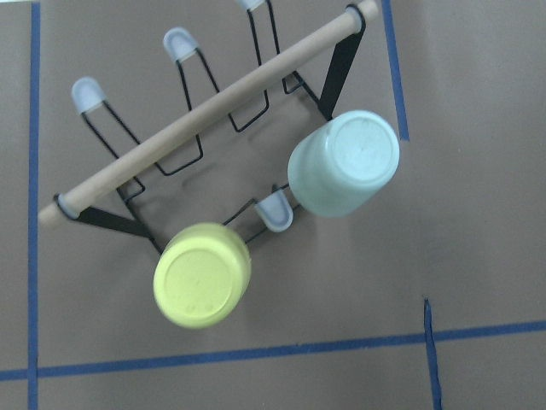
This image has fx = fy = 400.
[INFO] green cup position in the image: 345,162
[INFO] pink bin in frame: No.
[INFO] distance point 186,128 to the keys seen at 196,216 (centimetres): Keys not found.
[INFO] yellow cup (x, y): 202,275
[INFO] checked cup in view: No.
[INFO] rack visible: Yes.
